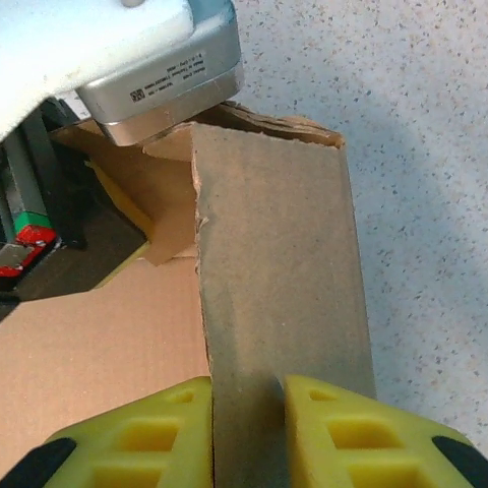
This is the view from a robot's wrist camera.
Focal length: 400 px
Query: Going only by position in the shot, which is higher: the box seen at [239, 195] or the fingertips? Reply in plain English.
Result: The box seen at [239, 195] is higher in the shot.
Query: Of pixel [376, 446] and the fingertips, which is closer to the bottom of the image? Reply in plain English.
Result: Pixel [376, 446] is nearer the bottom of the image than the fingertips.
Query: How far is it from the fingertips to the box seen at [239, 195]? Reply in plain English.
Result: Something like 48 millimetres.
